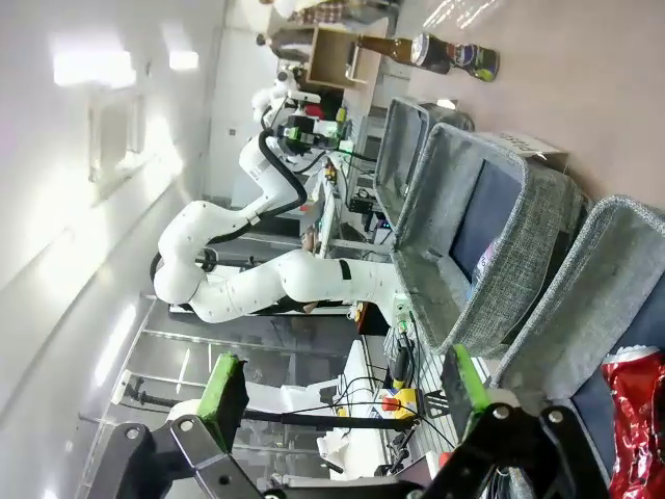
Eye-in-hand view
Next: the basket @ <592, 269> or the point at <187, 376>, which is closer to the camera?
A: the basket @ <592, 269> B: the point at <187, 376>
A
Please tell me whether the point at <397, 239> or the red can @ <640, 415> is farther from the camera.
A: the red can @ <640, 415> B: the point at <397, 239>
B
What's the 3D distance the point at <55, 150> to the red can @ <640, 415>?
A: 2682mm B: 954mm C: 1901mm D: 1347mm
A
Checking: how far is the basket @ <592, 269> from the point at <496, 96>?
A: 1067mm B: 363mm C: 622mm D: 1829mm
B
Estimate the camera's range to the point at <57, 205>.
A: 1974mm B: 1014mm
A
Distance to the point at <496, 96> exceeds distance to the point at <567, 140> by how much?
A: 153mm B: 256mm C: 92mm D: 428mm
A
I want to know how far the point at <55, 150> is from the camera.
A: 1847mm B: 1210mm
A
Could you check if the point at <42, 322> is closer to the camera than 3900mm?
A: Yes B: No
A
